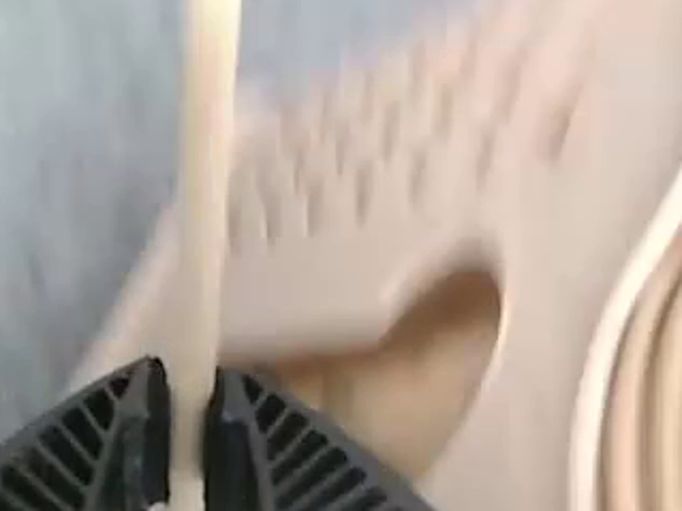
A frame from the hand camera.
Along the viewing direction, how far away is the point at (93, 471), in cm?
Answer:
10.9 centimetres
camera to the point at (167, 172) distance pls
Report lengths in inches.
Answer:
10.1 inches
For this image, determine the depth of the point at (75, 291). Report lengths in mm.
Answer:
237 millimetres
